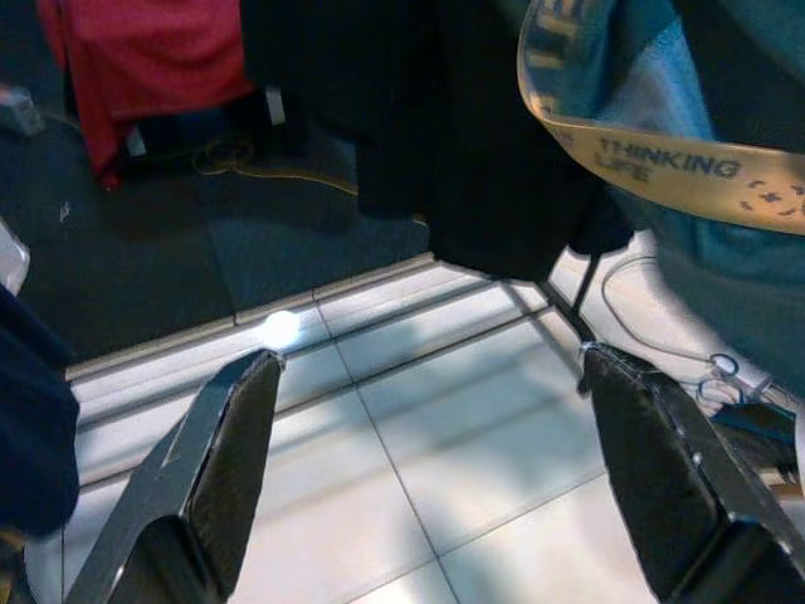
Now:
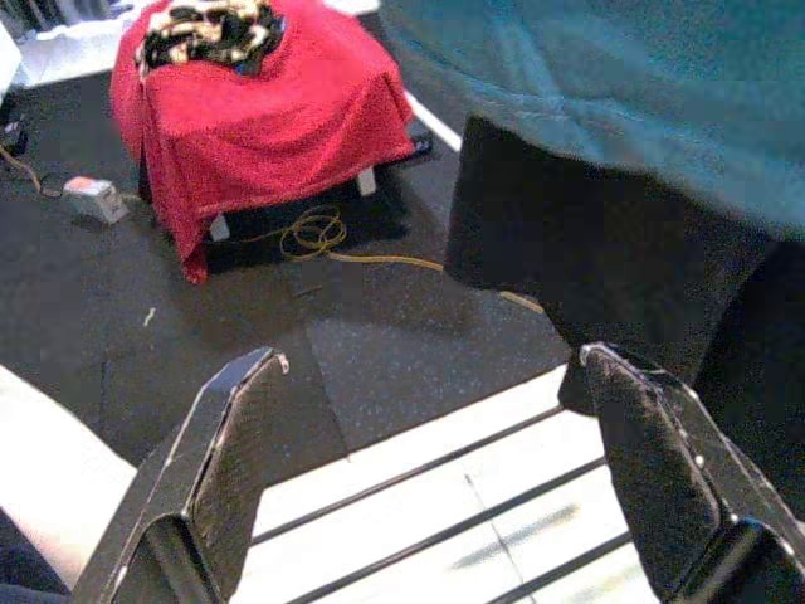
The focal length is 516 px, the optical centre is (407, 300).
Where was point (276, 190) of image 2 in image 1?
[185, 100]
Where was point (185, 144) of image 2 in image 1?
[98, 48]
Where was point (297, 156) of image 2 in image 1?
[204, 70]
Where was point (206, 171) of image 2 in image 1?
[120, 78]
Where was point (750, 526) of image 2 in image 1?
on the gripper
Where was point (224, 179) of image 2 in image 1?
[136, 87]
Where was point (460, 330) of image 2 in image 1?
[343, 230]
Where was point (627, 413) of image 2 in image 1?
on the gripper
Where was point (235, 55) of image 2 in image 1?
out of view
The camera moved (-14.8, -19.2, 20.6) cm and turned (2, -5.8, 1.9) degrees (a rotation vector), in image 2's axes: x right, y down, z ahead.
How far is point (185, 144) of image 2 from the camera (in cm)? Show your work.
Same point in image 1: (98, 48)
Lens distortion: small
With the camera's turn undone = (98, 48) rotated by (-2, 5.8, -1.9) degrees = (162, 91)
Shift in y = 91 - 144 = -53 px
Pixels from centre = 91 - 300 = -209 px
Depth = (focal length * move down - pixels from centre * move ahead) / shift = (516 * (-19.2) - (-209) * 20.6) / (-53) = (-9907.2 - (-4305.4)) / (-53) = -5601.8 / (-53) = 105.7 cm
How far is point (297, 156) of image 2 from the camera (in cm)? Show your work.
Same point in image 1: (204, 70)
Lens distortion: small
With the camera's turn undone = (204, 70) rotated by (-2, 5.8, -1.9) degrees = (258, 104)
Shift in y = 104 - 156 = -52 px
Pixels from centre = 104 - 300 = -196 px
Depth = (focal length * move down - pixels from centre * move ahead) / shift = (516 * (-19.2) - (-196) * 20.6) / (-52) = (-9907.2 - (-4037.6)) / (-52) = -5869.6 / (-52) = 112.9 cm
